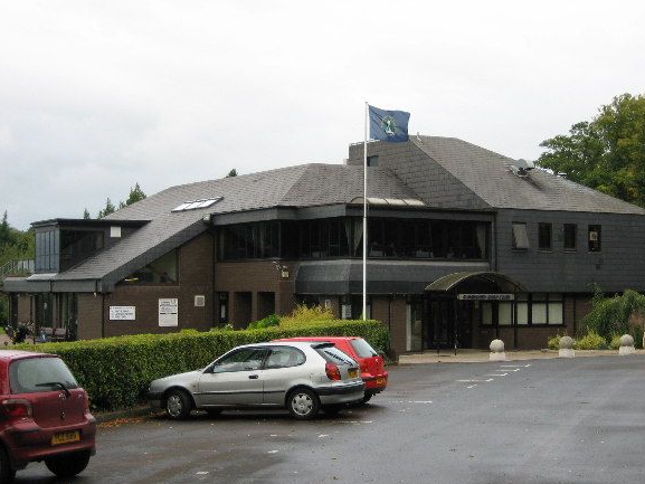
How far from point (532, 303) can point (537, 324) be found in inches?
38.2

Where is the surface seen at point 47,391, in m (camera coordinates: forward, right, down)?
(13.38, -3.35, 1.83)

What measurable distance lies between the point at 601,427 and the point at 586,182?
177ft

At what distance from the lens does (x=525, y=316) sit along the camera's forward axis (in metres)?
49.1

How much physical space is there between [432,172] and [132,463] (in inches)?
1458

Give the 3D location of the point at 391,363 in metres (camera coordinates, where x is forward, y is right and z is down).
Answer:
(37.88, 2.39, 4.21)

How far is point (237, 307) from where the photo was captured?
4875 cm

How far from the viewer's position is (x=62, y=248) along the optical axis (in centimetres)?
5081

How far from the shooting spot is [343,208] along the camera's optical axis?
143ft

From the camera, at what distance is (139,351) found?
22.6m

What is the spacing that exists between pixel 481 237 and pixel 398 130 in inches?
367

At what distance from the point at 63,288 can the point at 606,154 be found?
40.2 metres

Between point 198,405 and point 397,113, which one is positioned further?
point 397,113

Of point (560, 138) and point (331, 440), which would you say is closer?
point (331, 440)

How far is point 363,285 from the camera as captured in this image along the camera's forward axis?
1606 inches

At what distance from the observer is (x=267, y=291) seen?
46.3 metres

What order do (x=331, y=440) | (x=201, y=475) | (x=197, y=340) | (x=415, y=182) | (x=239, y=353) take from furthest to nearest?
(x=415, y=182)
(x=197, y=340)
(x=239, y=353)
(x=331, y=440)
(x=201, y=475)

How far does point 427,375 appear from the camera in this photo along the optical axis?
32.9 m

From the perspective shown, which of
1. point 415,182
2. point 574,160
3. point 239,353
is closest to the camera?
point 239,353

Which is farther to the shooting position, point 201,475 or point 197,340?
point 197,340

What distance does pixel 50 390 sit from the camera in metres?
13.4

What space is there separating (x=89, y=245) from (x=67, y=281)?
12.1ft

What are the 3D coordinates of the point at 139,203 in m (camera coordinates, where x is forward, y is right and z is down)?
(62.29, -10.40, -2.16)
